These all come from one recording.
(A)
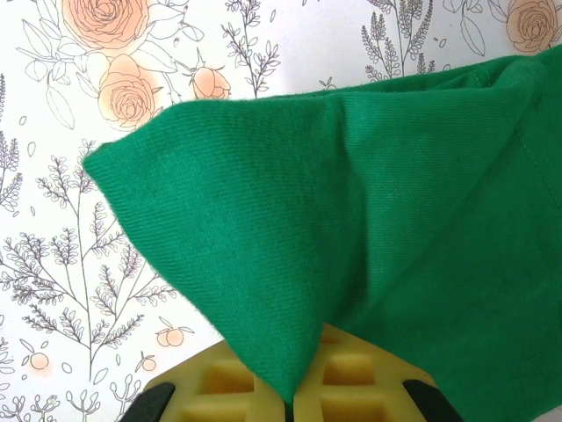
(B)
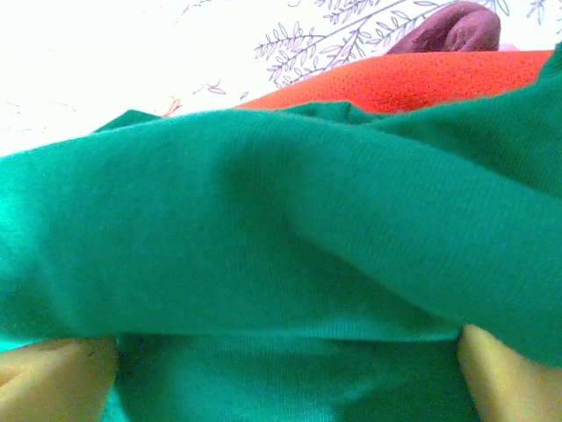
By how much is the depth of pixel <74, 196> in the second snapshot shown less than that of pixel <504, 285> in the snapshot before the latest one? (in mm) 94 millimetres
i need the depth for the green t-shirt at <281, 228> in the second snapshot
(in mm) 70 millimetres
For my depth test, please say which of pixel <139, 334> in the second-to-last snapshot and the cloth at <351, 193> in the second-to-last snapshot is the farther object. pixel <139, 334> in the second-to-last snapshot
